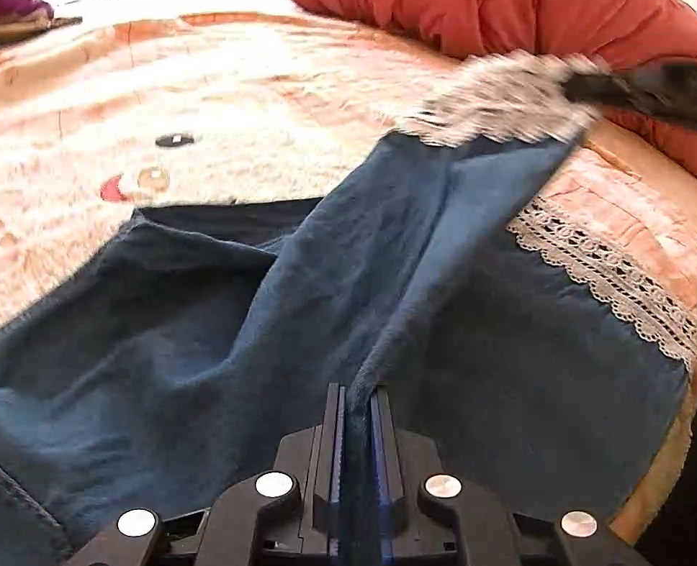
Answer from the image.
(1) Hey, which is nearer the camera, pixel column 669, row 381 or the pants @ column 188, row 348?
Solution: The pants @ column 188, row 348.
(2) Hey, which is nearer the camera, pixel column 51, row 514 or the orange blanket @ column 1, row 190?
Solution: Pixel column 51, row 514.
(3) Hey, which is nearer the camera, pixel column 235, row 262 or pixel column 485, row 149?
Solution: Pixel column 235, row 262.
(4) Hey, which is nearer the camera, pixel column 529, row 349 or pixel column 634, row 318?
Solution: Pixel column 529, row 349.
(5) Pixel column 422, row 548 is how far from the camera?
Solution: 6.2 centimeters.
